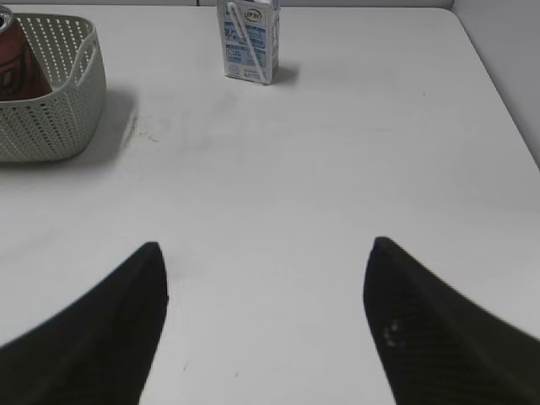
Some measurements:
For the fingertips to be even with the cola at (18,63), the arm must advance 296 millimeters.
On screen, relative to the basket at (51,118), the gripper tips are lower.
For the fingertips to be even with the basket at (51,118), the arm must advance 286 millimeters.
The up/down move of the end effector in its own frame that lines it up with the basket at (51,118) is 29 millimeters down.
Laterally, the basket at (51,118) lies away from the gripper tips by 197 millimeters left.
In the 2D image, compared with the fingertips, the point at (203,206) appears higher.
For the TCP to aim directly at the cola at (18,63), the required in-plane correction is 219 millimeters left and 19 millimeters up.
